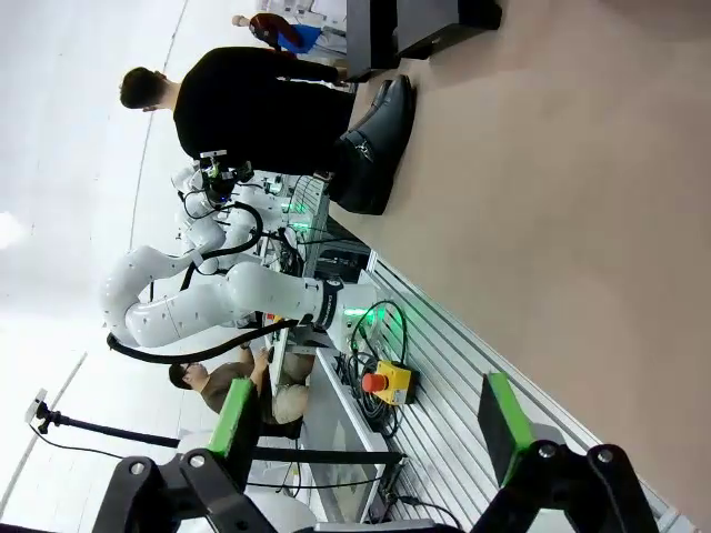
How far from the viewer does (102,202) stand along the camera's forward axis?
4.022 m

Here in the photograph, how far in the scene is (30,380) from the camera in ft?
8.675

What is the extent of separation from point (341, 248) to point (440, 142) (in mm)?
1615

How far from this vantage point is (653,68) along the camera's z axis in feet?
0.742

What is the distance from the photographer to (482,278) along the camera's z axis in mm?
428

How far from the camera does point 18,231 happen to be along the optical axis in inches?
143.97

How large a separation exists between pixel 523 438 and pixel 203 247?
1.189m

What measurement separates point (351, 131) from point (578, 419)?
24.45 inches

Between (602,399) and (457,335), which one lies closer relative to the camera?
(602,399)

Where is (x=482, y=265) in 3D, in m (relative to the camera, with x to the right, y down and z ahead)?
(0.141, -0.010, 0.432)

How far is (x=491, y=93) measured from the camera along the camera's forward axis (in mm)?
455

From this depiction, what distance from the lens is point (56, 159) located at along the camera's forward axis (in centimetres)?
366.2

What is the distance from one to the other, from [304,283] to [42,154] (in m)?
4.652

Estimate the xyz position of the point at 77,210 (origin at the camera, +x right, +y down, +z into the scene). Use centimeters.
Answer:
(-331.6, -76.4, 392.6)

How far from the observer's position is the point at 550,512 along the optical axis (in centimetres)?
35.4

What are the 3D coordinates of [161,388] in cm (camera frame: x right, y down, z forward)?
(-172.7, 100.6, 318.2)

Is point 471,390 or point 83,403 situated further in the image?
point 83,403

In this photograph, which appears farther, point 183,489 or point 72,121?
point 72,121

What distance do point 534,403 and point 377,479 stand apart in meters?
0.433

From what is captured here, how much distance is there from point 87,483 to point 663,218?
312.5 cm

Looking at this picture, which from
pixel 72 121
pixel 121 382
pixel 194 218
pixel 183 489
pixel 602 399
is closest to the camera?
pixel 183 489

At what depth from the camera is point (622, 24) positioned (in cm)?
25.2

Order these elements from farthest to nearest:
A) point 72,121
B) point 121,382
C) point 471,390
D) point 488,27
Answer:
point 72,121 > point 121,382 > point 471,390 > point 488,27
